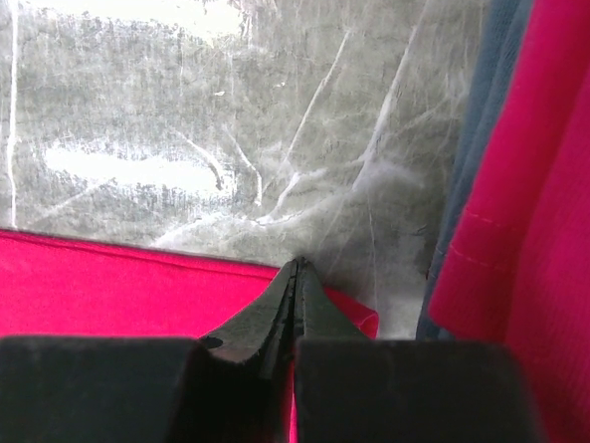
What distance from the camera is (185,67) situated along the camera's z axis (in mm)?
123

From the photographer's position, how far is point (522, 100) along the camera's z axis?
55mm

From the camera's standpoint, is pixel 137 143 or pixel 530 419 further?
pixel 137 143

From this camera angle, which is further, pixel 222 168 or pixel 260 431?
pixel 222 168

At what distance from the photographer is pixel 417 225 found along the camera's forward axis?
0.14 metres

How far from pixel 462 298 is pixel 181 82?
10.6 centimetres

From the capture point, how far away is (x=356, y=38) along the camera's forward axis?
11.3 centimetres

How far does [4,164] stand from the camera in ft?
0.48

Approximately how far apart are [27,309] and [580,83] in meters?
0.21

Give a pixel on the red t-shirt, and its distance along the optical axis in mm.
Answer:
(106, 285), 166 mm

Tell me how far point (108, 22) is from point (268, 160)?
6.4 centimetres

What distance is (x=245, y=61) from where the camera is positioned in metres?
0.12

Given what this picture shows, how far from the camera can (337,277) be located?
0.15 metres

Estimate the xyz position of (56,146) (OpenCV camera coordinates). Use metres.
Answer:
(-0.085, -0.026, 0.142)

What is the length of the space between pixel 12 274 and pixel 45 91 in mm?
85

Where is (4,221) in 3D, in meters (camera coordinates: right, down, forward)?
(-0.115, 0.000, 0.159)

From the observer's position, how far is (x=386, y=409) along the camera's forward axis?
0.03 metres

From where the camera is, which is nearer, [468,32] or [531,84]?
[531,84]
